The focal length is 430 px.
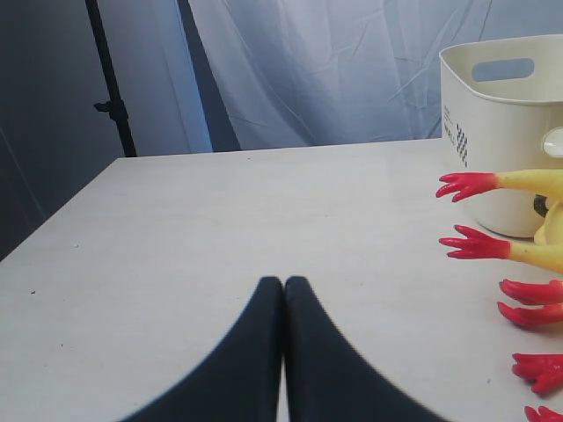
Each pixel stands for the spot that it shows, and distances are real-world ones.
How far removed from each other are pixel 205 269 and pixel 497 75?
500mm

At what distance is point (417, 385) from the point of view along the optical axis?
303 mm

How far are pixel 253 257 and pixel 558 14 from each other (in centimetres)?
62.4

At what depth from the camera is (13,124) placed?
3.302ft

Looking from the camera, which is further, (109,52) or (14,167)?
(14,167)

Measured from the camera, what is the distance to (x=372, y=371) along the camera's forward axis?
74mm

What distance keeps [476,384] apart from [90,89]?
2.995ft

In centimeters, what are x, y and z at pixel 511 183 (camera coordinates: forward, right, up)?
(34.5, 18.3, 0.6)

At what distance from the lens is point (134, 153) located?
90.7 cm

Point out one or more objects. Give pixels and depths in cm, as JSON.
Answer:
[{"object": "wrinkled grey-blue cloth backdrop", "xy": [309, 70], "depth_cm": 79.1}, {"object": "plain pale bench", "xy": [176, 246], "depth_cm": 48.2}, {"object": "black stand pole", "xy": [109, 79], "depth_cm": 83.4}]

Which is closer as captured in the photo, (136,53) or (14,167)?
(136,53)

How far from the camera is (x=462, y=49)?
0.56 metres

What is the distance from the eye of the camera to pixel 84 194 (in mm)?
626

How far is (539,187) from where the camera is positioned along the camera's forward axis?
344 millimetres

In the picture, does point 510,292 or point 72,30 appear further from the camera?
point 72,30

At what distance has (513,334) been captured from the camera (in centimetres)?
32.9

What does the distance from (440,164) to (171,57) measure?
54.5 cm

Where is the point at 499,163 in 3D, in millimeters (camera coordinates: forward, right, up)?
(391, 196, 25)
